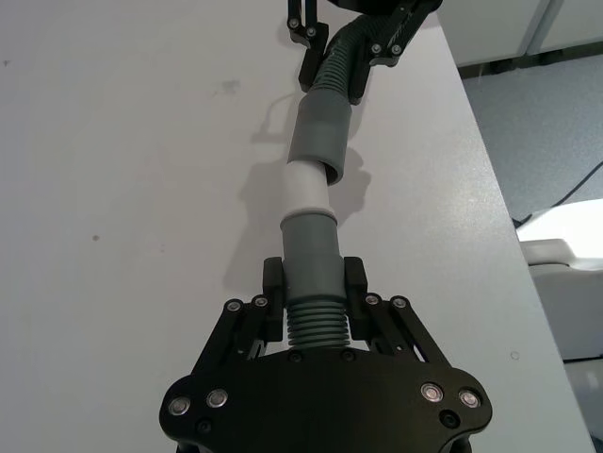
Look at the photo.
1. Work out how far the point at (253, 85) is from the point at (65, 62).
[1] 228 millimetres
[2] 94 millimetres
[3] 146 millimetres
[1]
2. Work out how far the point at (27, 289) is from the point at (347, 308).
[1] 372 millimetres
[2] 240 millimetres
[2]
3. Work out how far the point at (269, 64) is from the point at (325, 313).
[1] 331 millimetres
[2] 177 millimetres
[1]
